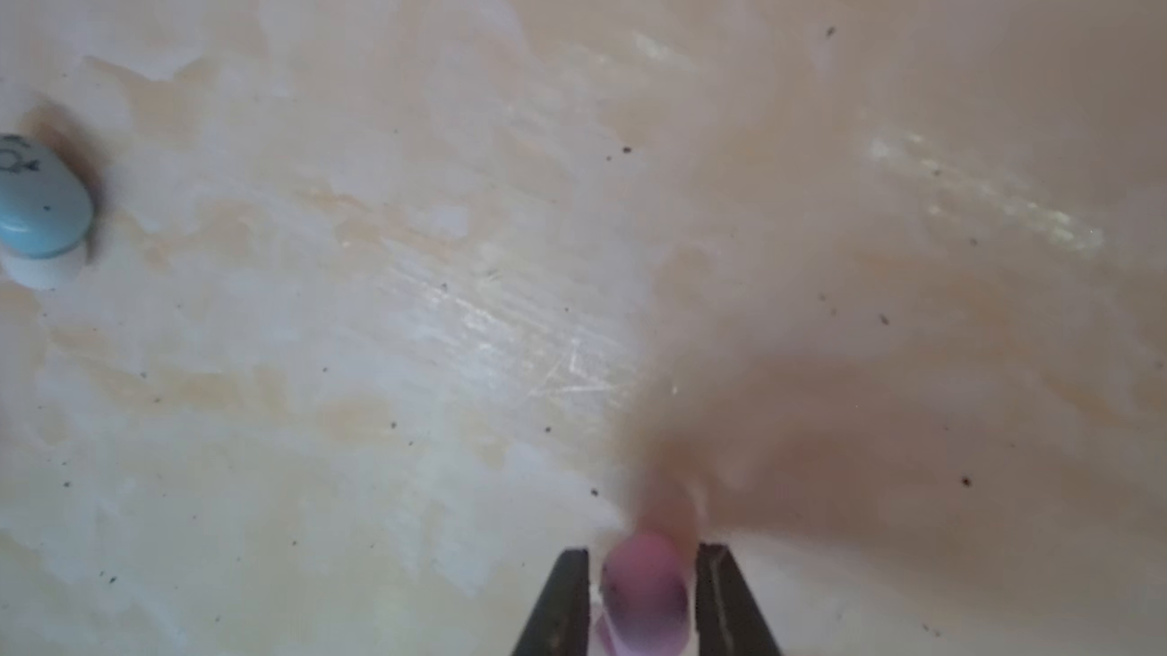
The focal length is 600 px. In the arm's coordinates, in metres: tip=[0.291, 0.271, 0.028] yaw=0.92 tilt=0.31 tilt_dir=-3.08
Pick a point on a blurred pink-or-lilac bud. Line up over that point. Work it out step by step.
Blurred pink-or-lilac bud: at (643, 603)
Going straight down, the gripper lands at: (641, 579)
Gap right in the picture ≈ 0.000 m
Gap up in the picture ≈ -0.002 m
Picture right, in the arm's axes = (cos(yaw), sin(yaw)) = (cos(0.92), sin(0.92)) = (0.606, 0.796)
Picture up, in the arm's axes = (-sin(yaw), cos(yaw)) = (-0.796, 0.606)
Move = gap right * picture right + gap up * picture up = 0.000 * (0.606, 0.796) + (-0.002) * (-0.796, 0.606) = (0.002, -0.001) m
Goal = tip + move = (0.291, 0.271) + (0.002, -0.001) = (0.293, 0.270) m
Distance to move = sqrt(0.002^2 + (-0.001)^2) = 0.002 m
Lined up already (within 0.02 m)? 0.002 < 0.02, so yes
